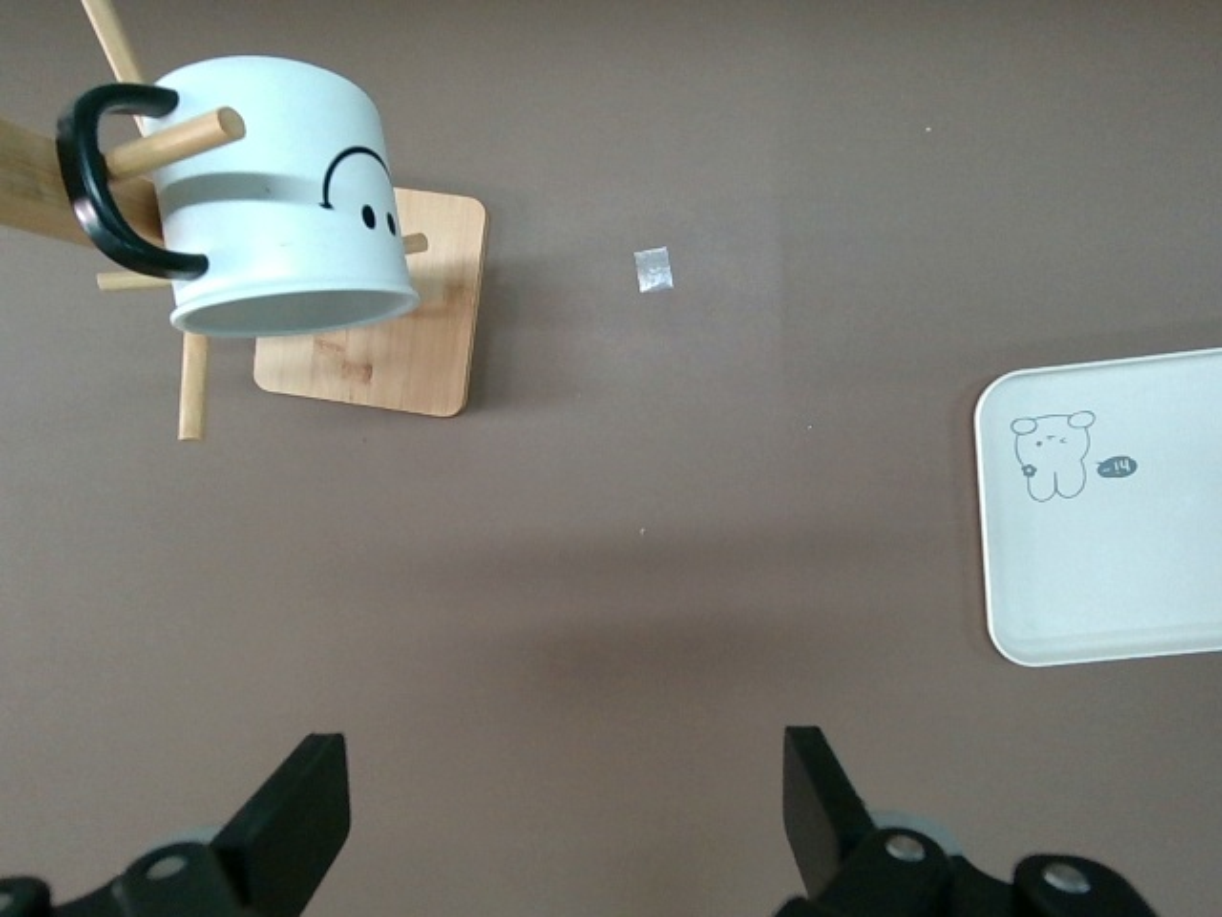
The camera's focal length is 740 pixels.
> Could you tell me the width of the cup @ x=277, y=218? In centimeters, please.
Approximately 10.8 cm.
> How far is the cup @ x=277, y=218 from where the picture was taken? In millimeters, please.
Approximately 263 mm.
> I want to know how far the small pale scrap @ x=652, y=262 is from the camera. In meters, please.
Approximately 0.539 m.
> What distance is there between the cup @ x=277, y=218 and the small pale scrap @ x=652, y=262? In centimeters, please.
Approximately 31.9 cm.
